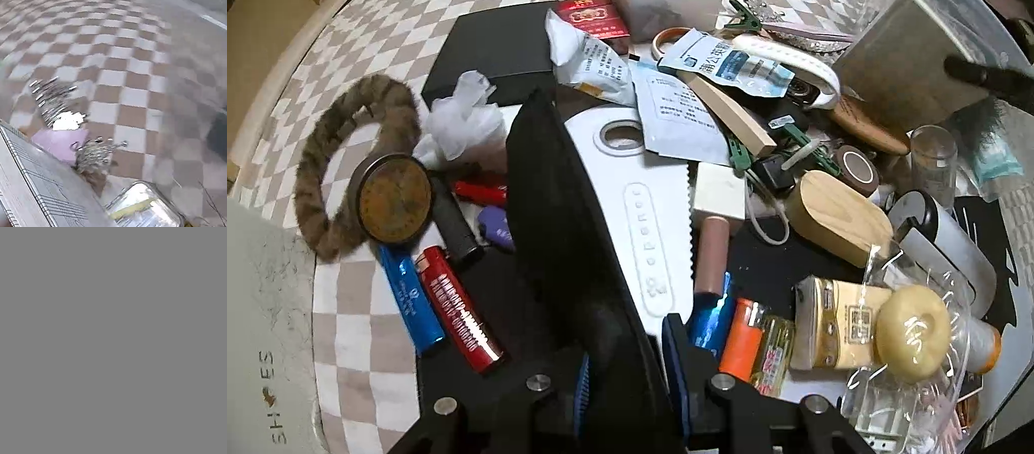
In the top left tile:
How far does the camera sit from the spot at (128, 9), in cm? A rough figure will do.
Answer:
58 centimeters.
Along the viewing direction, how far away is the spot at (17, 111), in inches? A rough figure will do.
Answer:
13 inches.
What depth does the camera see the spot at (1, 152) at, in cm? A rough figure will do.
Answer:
10 centimeters.
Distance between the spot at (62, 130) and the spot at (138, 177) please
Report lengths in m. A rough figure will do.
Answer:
0.11 meters.
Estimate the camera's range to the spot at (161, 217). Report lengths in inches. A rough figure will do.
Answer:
9 inches.
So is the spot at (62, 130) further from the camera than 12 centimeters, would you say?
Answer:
Yes.
